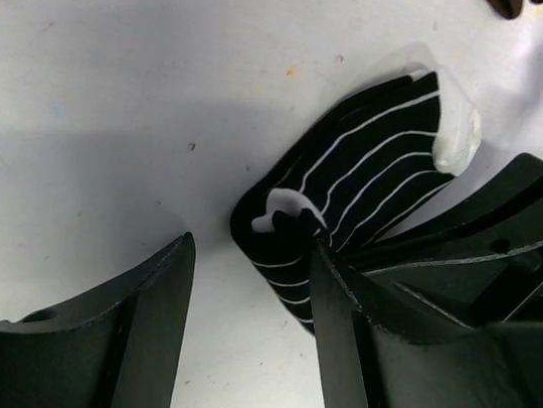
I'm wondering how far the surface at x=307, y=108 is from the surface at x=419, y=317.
9.4 centimetres.
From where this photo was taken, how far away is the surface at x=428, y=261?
17.0 centimetres.
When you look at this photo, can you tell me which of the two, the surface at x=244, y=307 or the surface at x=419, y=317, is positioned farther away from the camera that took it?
The surface at x=244, y=307.
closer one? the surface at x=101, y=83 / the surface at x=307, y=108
The surface at x=101, y=83.
